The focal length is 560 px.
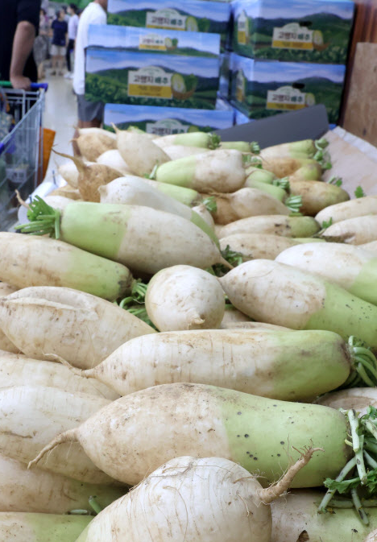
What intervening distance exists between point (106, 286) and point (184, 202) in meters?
1.01

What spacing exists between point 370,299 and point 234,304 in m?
0.49

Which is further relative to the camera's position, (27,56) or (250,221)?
(27,56)

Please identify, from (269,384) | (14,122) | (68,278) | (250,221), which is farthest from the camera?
(14,122)

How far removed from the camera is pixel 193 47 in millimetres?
5291

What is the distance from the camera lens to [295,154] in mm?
4381

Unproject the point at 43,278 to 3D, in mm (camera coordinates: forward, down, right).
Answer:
(2066, 28, -533)

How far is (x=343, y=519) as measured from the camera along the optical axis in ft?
4.05

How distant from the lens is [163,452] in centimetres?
127

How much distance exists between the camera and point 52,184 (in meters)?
3.81

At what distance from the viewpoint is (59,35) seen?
22205mm

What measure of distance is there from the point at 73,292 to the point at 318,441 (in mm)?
1016

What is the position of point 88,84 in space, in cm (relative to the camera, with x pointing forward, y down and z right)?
(518, -169, -91)

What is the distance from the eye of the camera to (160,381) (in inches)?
59.6

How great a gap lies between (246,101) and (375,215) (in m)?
2.56

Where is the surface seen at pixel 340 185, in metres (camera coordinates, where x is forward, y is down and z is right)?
(3.91, -0.59, 1.06)

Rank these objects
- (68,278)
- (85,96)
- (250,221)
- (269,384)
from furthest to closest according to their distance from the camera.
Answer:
(85,96)
(250,221)
(68,278)
(269,384)

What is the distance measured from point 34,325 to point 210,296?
573mm

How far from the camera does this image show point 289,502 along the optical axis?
4.19 ft

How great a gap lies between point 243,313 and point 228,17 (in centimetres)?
450

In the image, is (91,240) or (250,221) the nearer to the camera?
(91,240)

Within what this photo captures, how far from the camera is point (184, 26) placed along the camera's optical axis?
5.47m

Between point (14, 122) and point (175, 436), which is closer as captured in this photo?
point (175, 436)
